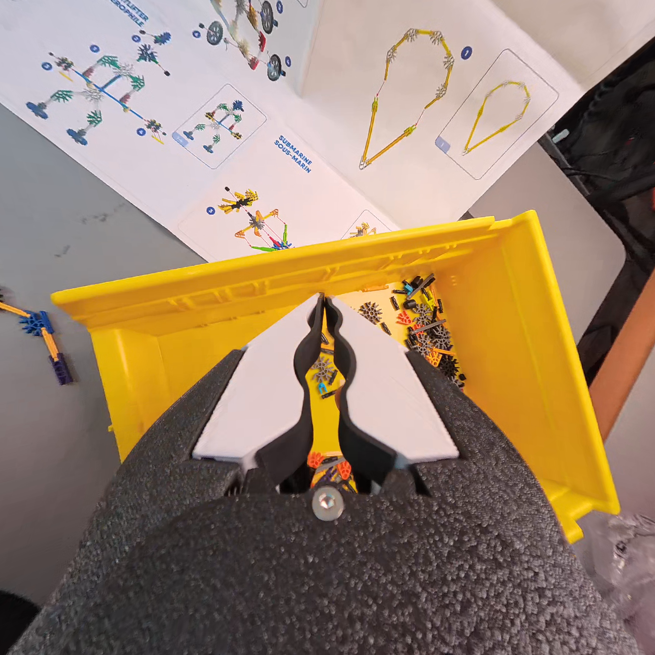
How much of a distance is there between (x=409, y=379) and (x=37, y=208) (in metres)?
0.29

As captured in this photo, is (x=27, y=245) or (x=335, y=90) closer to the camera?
(x=27, y=245)

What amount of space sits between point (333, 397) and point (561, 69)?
0.28 m

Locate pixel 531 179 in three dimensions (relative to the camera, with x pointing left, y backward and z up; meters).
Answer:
(-0.244, -0.328, 0.176)

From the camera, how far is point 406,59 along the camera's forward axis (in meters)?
0.20

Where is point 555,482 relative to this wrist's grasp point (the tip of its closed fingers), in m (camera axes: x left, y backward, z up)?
(-0.174, -0.058, -0.133)

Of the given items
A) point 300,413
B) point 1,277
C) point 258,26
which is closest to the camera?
point 300,413

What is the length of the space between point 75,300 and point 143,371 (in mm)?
74

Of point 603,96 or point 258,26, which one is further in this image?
point 603,96

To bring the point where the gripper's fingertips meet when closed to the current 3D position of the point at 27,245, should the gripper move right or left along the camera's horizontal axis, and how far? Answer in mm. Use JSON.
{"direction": "left", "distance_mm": 220}

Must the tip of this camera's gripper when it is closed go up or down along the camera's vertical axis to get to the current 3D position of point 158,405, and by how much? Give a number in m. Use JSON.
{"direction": "down", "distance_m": 0.069}

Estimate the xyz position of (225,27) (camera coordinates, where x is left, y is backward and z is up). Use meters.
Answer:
(0.090, -0.242, 0.265)

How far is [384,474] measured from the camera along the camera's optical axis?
6.9 centimetres

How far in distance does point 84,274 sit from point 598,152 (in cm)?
216.2

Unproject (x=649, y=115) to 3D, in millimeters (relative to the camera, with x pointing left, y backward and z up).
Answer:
(-1769, -1512, 1167)

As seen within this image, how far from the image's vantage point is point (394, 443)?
6.7cm

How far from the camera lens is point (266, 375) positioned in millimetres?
86

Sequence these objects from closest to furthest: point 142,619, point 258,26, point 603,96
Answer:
point 142,619 < point 258,26 < point 603,96

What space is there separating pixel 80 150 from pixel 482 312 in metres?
0.35

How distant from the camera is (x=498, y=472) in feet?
0.20

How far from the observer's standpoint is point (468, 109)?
21.1cm

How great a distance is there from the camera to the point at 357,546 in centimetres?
4.6

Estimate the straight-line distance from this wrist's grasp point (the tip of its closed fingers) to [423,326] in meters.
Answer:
0.15

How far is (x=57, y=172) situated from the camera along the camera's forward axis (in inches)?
8.30

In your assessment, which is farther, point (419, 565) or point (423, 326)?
point (423, 326)

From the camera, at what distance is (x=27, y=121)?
208mm

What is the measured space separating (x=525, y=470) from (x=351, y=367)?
5.2 centimetres
